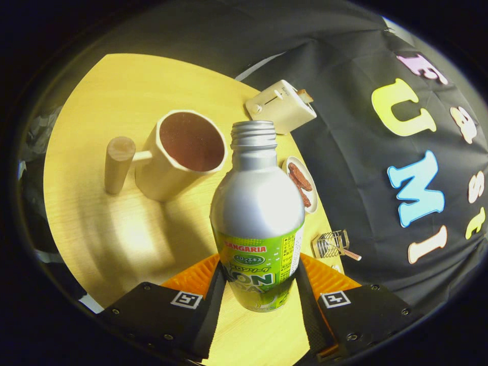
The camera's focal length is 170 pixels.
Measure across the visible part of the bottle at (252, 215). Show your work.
Real size ≈ 5.6 cm
Edges: (210, 211), (303, 220)
Size in the image = √((303 - 210)² + (220 - 211)²) = 93 px
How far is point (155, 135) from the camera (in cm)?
12.6
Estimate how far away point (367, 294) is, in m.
0.061
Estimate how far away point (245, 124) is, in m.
0.087
